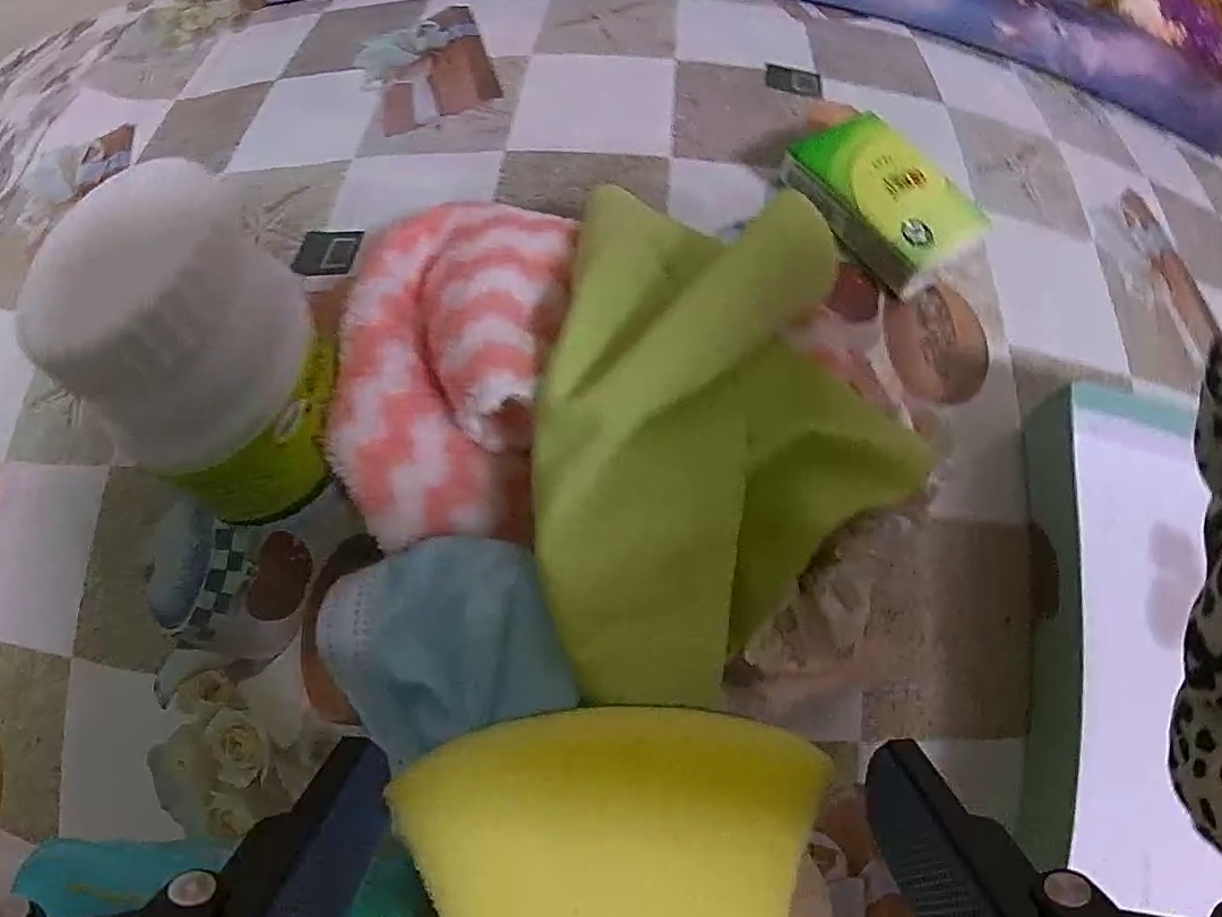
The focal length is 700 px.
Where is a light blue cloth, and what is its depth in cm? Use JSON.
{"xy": [457, 645], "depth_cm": 14.8}
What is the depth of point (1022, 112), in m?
0.245
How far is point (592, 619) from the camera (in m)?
0.141
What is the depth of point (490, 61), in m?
0.239
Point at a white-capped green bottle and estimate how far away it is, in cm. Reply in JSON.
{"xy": [174, 340], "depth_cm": 10.2}
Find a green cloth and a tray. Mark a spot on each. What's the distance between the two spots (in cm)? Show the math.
Green cloth: at (683, 442), depth ≈ 14.9 cm
Tray: at (1113, 577), depth ≈ 18.7 cm
Offset in the image plane ≈ 15.1 cm
Depth offset = 18.7 - 14.9 = 3.8 cm
Total distance = √(offset in the image plane² + depth offset²) = √(15.1² + 3.8²) = 15.6 cm
